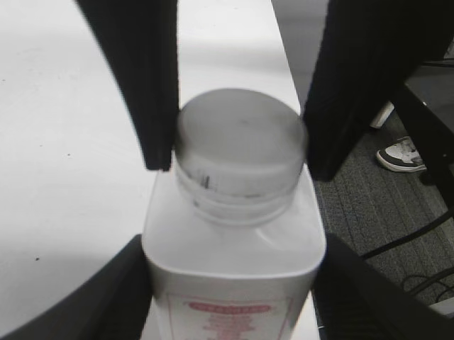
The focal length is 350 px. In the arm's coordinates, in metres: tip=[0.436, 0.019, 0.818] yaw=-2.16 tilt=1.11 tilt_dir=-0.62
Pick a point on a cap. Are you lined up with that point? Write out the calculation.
Cap: pixel (241, 138)
Going straight down, the gripper lands at: (235, 261)
Offset right in the image ~ -0.002 m
Offset up in the image ~ 0.013 m
Image right, in the arm's axes = (cos(yaw), sin(yaw)) = (cos(-2.16), sin(-2.16)) = (-0.556, -0.831)
Image up, in the arm's axes = (-sin(yaw), cos(yaw)) = (0.831, -0.556)
Move = offset right * image right + offset up * image up = -0.002 * (-0.556, -0.831) + 0.013 * (0.831, -0.556) = (0.012, -0.006) m
Goal = tip + move = (0.436, 0.019) + (0.012, -0.006) = (0.448, 0.013) m
Length of the move = sqrt(0.012**2 + (-0.006)**2) = 0.013 m
Lined up (within 0.02 m)? 0.013 < 0.02, so yes
